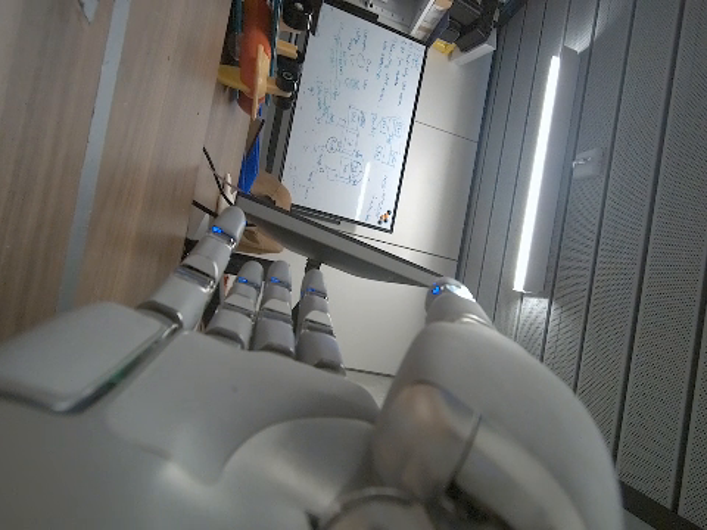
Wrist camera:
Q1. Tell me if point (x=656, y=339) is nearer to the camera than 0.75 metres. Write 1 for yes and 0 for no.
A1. 0

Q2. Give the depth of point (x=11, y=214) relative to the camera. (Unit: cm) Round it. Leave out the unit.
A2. 15

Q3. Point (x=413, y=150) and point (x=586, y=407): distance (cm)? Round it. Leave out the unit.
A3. 175

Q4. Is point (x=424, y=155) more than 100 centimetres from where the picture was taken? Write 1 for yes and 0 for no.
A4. 1

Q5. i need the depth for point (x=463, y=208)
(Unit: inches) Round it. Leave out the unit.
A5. 99

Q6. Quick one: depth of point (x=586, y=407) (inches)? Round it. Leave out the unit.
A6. 56

